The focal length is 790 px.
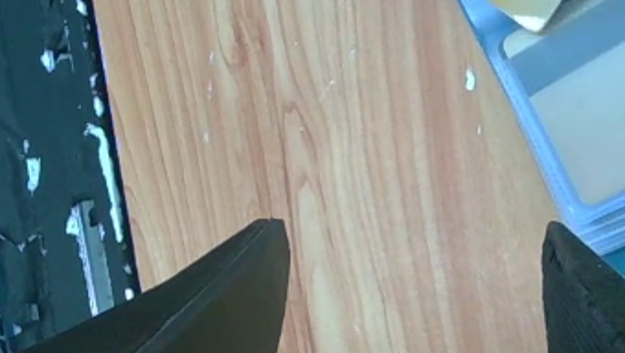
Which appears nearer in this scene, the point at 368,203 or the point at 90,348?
the point at 90,348

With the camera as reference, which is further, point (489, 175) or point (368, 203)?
point (368, 203)

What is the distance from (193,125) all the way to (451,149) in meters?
0.095

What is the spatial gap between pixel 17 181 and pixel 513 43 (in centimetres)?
20.6

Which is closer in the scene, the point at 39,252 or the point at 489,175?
the point at 489,175

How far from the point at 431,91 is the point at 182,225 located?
10.6 centimetres

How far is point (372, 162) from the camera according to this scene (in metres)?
0.258

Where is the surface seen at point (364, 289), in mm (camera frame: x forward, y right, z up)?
(265, 18, -37)

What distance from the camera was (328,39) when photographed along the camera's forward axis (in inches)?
10.20

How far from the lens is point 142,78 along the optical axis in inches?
11.62

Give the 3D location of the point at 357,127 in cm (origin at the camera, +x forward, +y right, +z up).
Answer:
(25.9, 1.5, 1.6)

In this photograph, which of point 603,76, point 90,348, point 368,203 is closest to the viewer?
point 90,348

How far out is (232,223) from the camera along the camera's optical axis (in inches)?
11.24

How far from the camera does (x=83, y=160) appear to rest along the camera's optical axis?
313mm

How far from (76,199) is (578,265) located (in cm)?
24.1

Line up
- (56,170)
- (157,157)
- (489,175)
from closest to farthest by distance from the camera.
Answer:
(489,175)
(157,157)
(56,170)

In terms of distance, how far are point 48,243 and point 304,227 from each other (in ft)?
0.366

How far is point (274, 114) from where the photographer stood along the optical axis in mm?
272

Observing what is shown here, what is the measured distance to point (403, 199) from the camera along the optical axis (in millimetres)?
254

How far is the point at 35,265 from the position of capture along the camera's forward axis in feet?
1.081

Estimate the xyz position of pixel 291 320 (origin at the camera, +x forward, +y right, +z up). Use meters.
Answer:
(0.279, -0.006, -0.049)

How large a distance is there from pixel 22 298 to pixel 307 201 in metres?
0.134

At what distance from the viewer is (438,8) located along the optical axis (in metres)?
0.240
